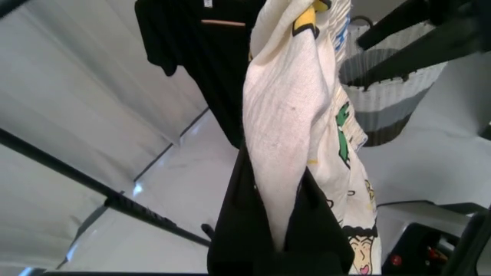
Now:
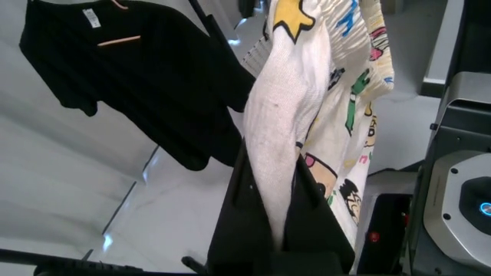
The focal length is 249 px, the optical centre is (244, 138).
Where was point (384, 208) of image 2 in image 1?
[413, 237]
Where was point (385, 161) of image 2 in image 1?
[422, 192]
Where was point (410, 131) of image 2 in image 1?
[457, 170]
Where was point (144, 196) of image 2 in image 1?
[178, 159]
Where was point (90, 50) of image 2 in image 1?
[193, 23]
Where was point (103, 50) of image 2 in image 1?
[204, 26]
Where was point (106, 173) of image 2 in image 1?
[150, 129]
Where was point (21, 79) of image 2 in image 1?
[104, 27]
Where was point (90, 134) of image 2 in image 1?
[146, 90]
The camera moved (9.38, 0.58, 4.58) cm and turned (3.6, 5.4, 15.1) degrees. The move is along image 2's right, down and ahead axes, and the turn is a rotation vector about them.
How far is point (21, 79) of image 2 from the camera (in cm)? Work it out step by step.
In image 1: (104, 27)
Lens distortion: too large to triangulate
Depth by eye ≈ 100.9 cm
